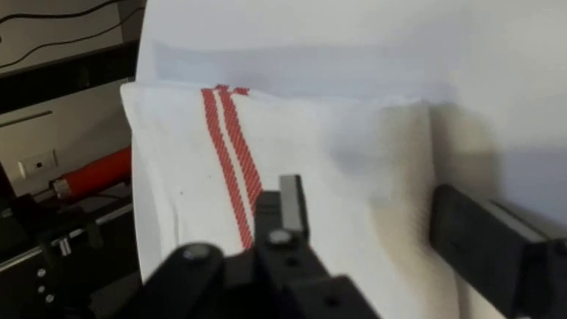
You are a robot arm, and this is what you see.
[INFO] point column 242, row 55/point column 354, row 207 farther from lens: point column 242, row 55
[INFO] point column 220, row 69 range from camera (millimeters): 237
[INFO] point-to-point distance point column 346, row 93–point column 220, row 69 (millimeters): 73
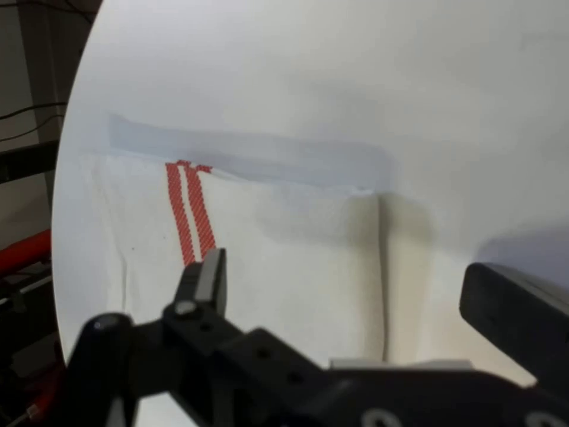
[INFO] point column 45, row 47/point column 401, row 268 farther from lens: point column 45, row 47
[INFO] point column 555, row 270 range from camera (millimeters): 141
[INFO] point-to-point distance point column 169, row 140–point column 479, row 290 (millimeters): 159
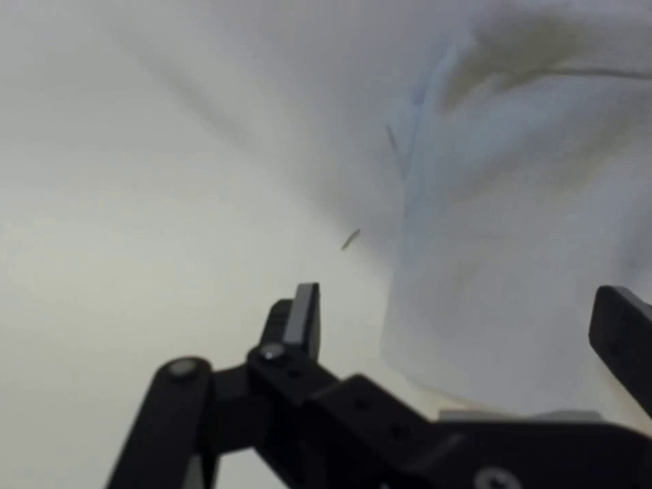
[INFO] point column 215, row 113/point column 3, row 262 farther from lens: point column 3, row 262
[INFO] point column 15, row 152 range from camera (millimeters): 235
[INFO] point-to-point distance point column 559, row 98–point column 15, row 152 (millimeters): 234
